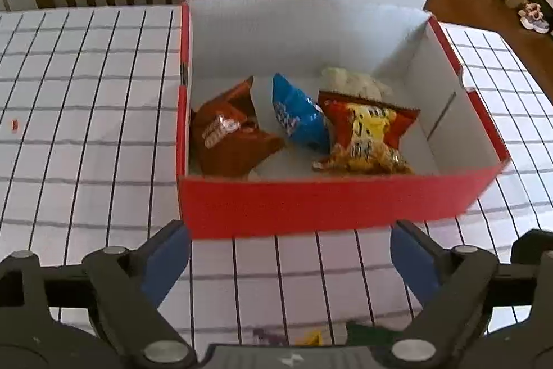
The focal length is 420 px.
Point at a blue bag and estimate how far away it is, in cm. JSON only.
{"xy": [295, 112], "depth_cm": 41.1}
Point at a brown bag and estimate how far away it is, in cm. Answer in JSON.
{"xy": [231, 135], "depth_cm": 37.3}
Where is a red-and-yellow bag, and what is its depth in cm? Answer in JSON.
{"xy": [365, 138], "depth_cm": 38.4}
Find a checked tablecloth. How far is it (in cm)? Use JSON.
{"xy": [13, 118], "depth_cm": 40.1}
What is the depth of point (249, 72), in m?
0.485
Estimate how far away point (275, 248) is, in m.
0.366
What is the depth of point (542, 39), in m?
2.189
